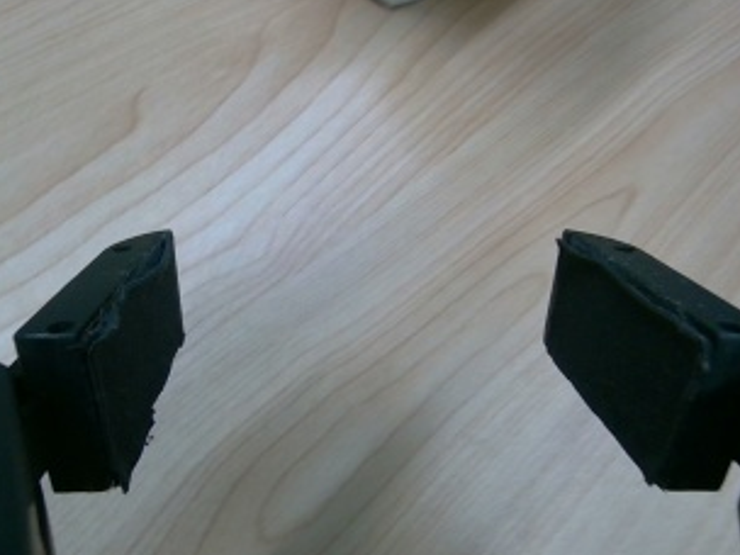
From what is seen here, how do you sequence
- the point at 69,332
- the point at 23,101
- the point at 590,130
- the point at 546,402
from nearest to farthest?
1. the point at 69,332
2. the point at 546,402
3. the point at 23,101
4. the point at 590,130

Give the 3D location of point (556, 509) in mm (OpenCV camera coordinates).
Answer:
(45, 56, 130)

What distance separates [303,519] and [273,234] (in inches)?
3.04

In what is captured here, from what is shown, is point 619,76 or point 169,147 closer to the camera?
point 169,147

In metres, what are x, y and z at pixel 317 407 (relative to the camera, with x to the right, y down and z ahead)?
(-0.013, 0.033, 0.132)

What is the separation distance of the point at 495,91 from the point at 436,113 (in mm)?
26

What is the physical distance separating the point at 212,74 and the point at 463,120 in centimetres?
8.8

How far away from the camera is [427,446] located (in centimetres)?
13.2

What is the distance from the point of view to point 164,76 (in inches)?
6.94

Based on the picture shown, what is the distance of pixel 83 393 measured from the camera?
0.219 feet

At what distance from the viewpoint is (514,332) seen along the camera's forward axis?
0.150 m

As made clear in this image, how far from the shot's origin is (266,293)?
14.5 centimetres

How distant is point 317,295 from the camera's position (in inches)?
5.76

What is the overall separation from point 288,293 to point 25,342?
84 millimetres

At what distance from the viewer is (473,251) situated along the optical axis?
0.161 m

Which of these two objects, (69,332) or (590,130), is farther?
(590,130)

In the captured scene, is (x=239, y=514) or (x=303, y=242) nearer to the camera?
(x=239, y=514)

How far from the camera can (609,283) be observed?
88mm

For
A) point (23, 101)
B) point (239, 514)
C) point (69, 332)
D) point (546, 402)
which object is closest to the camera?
point (69, 332)

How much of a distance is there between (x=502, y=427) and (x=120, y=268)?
0.100 metres

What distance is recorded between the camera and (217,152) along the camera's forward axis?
0.165 m

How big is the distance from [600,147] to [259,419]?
146 mm

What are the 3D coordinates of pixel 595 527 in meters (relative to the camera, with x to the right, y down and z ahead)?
(0.053, 0.060, 0.130)
